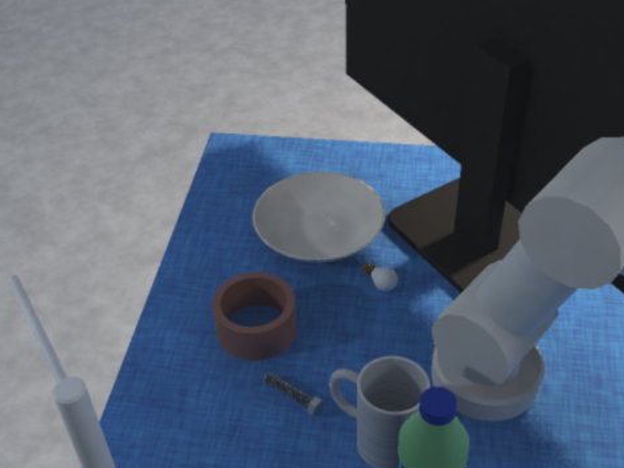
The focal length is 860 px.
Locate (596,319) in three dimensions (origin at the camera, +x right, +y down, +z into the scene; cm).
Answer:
(32.8, 9.8, 100.4)

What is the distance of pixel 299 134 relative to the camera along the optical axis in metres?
2.683

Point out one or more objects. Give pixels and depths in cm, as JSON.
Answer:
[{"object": "monitor", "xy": [592, 65], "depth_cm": 82.5}, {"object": "bulb", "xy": [381, 276], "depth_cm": 103.0}]

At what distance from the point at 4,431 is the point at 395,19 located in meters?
1.354

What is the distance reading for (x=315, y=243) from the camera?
1106mm

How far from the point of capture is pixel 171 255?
43.49 inches

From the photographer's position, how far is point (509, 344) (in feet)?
2.719

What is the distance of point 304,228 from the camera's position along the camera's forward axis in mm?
1129

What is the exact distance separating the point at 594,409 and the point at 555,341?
95 millimetres

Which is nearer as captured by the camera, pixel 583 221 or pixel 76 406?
pixel 76 406

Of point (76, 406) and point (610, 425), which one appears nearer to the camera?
point (76, 406)

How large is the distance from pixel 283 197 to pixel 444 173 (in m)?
0.231

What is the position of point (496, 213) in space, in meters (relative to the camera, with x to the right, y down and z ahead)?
(0.218, -0.024, 1.030)

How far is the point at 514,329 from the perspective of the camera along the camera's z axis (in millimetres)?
825

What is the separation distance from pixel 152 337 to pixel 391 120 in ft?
5.997

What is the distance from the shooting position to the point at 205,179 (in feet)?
3.989

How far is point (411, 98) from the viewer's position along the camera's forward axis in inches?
43.89
